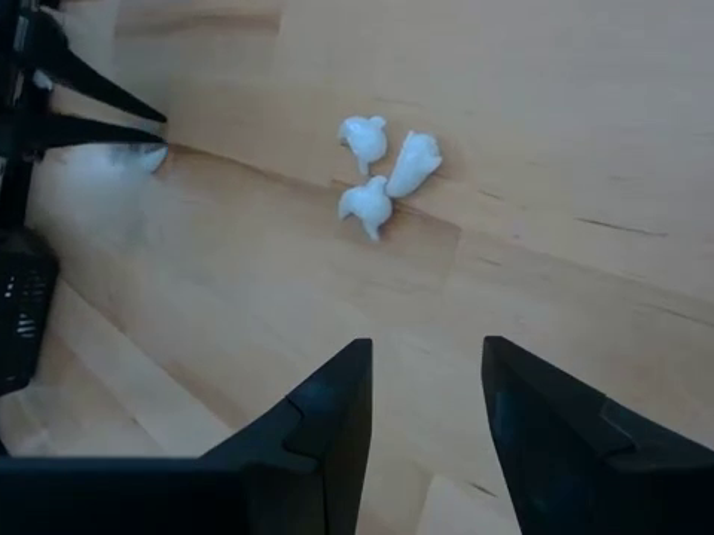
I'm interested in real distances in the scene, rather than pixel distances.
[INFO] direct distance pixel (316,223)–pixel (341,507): 17 cm
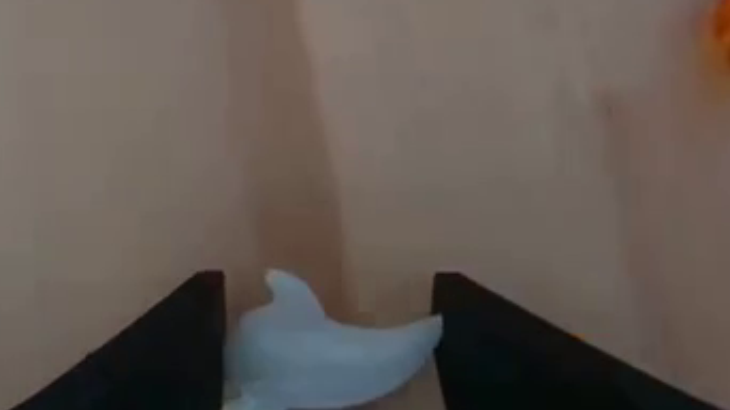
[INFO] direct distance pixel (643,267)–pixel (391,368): 5 cm
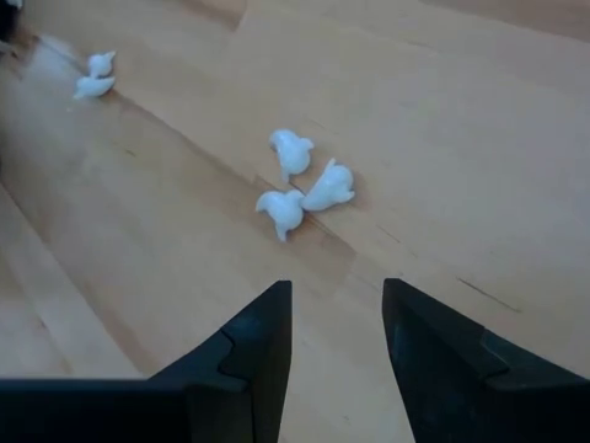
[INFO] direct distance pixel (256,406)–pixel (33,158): 38 cm
